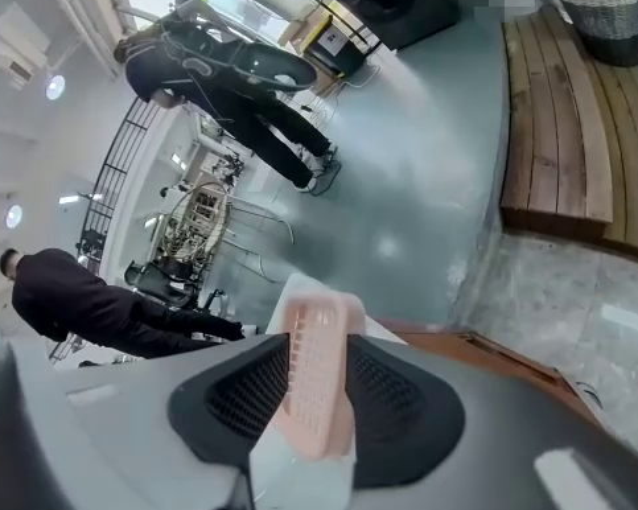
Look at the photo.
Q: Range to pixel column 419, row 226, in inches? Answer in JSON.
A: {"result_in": 25.4}
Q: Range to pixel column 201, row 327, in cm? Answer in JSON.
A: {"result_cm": 112.0}
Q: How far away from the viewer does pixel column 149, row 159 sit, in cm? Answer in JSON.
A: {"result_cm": 372.8}
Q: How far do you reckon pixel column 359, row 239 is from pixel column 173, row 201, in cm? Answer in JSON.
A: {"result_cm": 199.2}
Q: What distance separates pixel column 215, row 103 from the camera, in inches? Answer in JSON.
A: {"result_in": 32.9}
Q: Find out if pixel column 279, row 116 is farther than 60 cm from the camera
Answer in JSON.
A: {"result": true}
